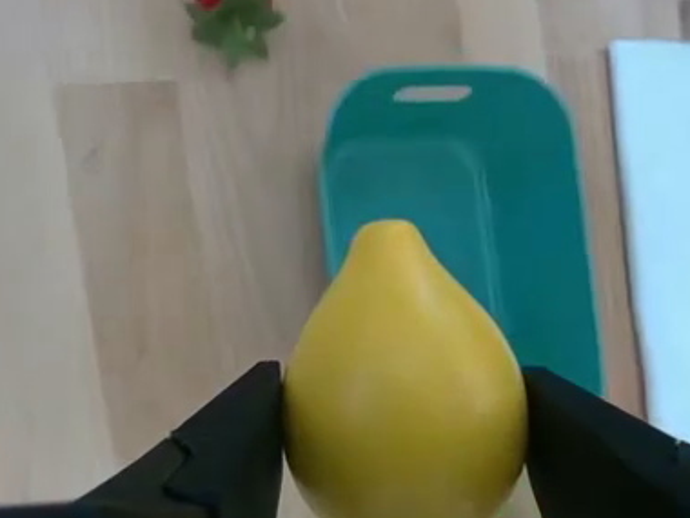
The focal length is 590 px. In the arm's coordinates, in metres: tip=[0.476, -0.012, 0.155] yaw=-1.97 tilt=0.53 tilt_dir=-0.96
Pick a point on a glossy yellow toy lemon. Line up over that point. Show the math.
Glossy yellow toy lemon: pixel (402, 409)
Where the gripper would land: (416, 399)
Gap right in the picture ~ -0.011 m
Gap up in the picture ~ 0.000 m
Picture right, in the arm's axes = (cos(yaw), sin(yaw)) = (cos(-1.97), sin(-1.97)) = (-0.389, -0.921)
Picture up, in the arm's axes = (-sin(yaw), cos(yaw)) = (0.921, -0.389)
Move = gap right * picture right + gap up * picture up = -0.011 * (-0.389, -0.921) + 0.000 * (0.921, -0.389) = (0.004, 0.010) m
New position = tip + move = (0.476, -0.012) + (0.004, 0.010) = (0.480, -0.002) m
Length of the move = sqrt(0.004**2 + 0.010**2) = 0.011 m
Lined up already (within 0.02 m)? 0.011 < 0.02, so yes
